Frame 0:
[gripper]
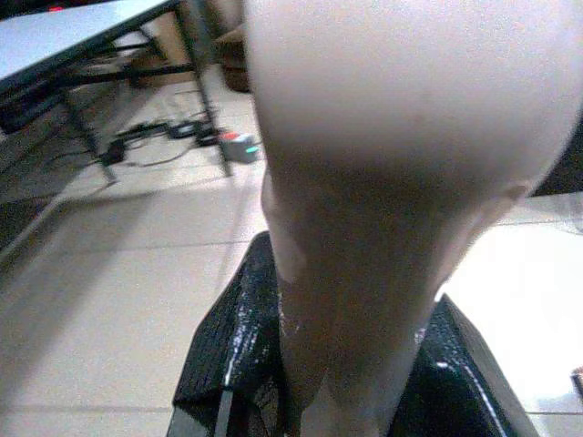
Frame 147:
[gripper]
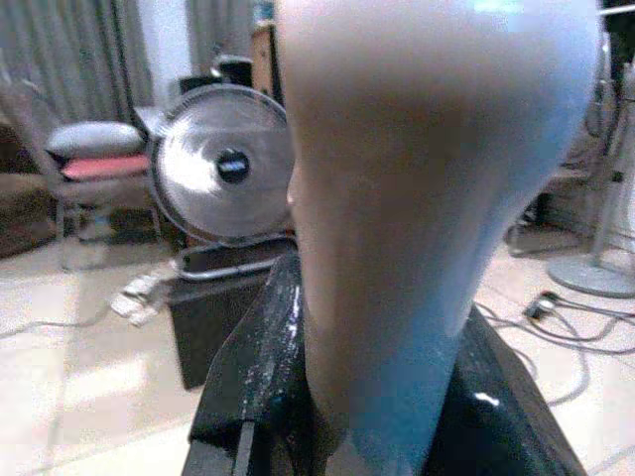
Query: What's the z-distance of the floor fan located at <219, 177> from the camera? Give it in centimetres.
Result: 103.7 cm
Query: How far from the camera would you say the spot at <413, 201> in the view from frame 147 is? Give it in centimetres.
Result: 5.0 cm
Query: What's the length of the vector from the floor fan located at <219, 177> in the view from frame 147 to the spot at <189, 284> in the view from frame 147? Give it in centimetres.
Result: 29.0 cm
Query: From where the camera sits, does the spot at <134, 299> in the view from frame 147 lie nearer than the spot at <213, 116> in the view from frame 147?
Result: Nope
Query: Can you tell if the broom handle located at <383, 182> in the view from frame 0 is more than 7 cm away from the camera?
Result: Nope
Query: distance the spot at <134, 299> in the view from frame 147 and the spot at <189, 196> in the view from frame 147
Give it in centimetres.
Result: 63.3 cm
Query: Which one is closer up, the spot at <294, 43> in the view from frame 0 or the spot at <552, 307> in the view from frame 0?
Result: The spot at <294, 43> in the view from frame 0
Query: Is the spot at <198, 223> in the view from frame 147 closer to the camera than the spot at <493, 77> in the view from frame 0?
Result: Nope
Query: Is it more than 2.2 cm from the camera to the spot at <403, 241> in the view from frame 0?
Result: Yep
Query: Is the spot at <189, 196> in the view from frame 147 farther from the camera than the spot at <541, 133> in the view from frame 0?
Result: Yep
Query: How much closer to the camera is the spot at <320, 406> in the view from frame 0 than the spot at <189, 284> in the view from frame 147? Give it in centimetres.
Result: 98.8 cm
